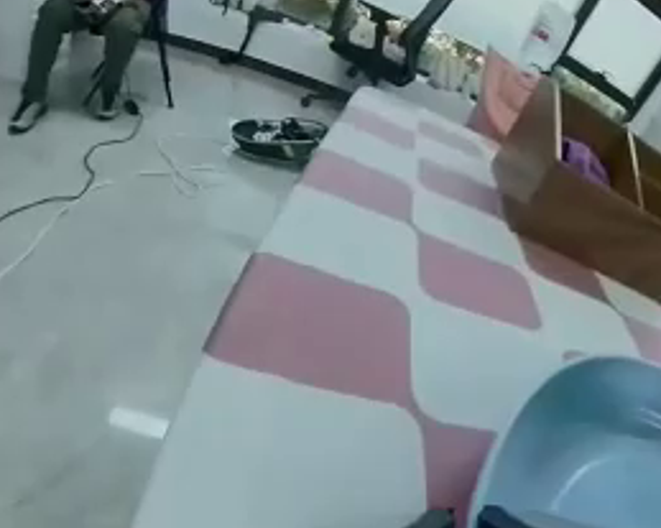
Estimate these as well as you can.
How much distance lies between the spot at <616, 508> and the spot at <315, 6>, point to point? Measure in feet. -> Close to 11.4 ft.
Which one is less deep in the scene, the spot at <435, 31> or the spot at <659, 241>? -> Closer: the spot at <659, 241>
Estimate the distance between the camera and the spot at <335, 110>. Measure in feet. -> 9.0 ft.
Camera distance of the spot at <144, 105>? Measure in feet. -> It's roughly 6.8 ft from the lens.
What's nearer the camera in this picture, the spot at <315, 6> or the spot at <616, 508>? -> The spot at <616, 508> is nearer.
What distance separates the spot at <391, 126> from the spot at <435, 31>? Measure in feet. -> 9.4 ft
